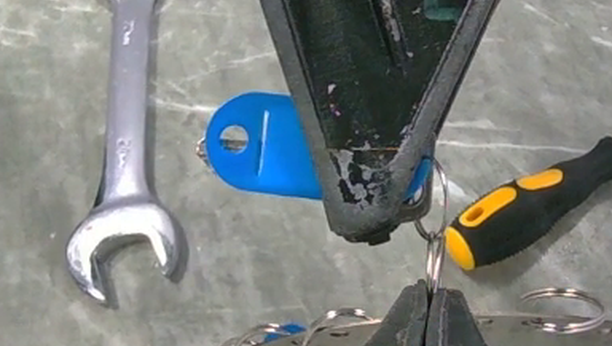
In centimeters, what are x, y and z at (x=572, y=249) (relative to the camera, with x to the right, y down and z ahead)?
(12.2, 3.5, 30.2)

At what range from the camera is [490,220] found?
11.19 inches

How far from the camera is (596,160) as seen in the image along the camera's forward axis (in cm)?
30.3

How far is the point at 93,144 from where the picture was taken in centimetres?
37.2

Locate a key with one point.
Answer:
[268,147]

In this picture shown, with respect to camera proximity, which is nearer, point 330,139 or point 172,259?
point 330,139

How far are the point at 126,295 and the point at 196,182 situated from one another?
0.062 meters

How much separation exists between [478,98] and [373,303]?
0.414 feet

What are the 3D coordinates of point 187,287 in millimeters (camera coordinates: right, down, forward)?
(-50, 51, 321)

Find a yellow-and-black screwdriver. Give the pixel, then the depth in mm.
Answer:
(555,192), 292 mm

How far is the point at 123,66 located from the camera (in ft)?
1.287

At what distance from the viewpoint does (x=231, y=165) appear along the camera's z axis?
15.8 centimetres

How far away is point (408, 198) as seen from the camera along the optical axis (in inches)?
5.96

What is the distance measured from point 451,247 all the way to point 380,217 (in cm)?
15.7

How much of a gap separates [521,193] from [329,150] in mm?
168

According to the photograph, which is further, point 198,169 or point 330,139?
point 198,169

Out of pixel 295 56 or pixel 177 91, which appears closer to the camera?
pixel 295 56

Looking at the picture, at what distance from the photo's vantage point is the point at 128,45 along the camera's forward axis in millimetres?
400

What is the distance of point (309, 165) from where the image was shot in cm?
15.3
